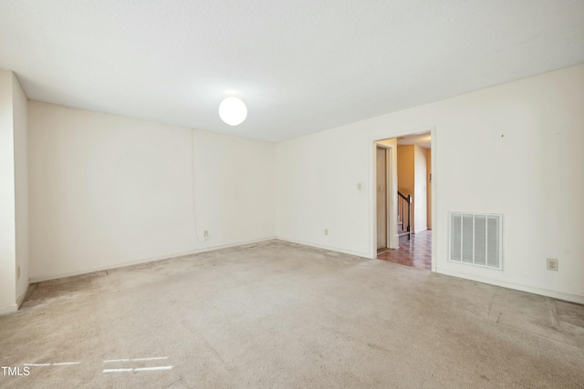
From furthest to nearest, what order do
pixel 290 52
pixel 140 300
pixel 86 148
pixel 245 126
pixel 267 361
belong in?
pixel 245 126, pixel 86 148, pixel 140 300, pixel 290 52, pixel 267 361

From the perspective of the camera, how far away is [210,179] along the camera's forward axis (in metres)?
4.85

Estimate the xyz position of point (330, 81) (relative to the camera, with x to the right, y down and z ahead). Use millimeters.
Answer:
(434, -1267, 2674)

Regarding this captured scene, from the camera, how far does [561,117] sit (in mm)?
2459

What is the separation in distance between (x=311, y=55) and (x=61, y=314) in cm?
339

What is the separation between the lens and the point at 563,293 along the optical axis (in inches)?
96.0

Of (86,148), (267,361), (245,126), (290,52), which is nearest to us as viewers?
(267,361)

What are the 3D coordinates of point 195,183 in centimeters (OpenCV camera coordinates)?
(-187, -21, 464)

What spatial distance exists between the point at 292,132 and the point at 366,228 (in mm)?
2424

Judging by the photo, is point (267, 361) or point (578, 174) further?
point (578, 174)

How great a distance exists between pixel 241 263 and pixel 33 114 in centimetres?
346

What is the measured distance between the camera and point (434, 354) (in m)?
1.65

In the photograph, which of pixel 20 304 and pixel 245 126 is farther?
pixel 245 126

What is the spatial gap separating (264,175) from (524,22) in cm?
476

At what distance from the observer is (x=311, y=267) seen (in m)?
3.67

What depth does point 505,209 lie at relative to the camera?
2.79 metres

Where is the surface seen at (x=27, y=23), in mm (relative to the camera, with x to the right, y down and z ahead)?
(-1872, -1216, 1691)

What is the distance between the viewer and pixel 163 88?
9.20ft

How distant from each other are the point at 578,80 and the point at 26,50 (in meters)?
5.10

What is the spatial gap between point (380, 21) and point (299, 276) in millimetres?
2896

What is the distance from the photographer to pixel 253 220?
18.2ft

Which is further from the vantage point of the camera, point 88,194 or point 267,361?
point 88,194

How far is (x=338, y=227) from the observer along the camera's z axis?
4.62 metres
